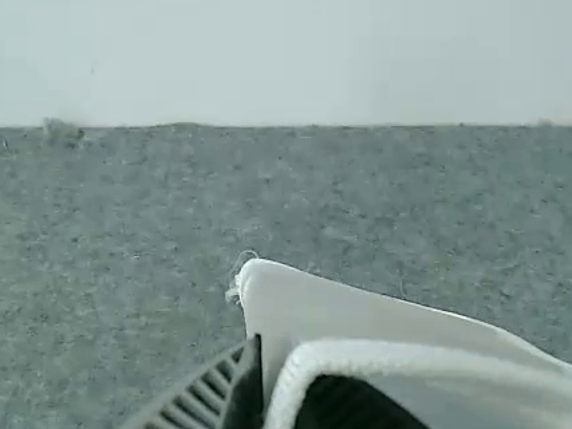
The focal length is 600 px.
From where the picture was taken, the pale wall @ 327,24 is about 18.6 in away.
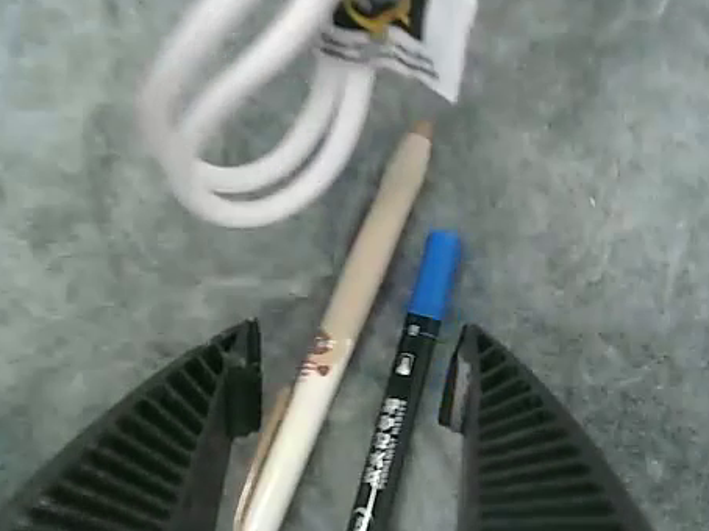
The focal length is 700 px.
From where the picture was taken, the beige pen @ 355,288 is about 7.9 in away.
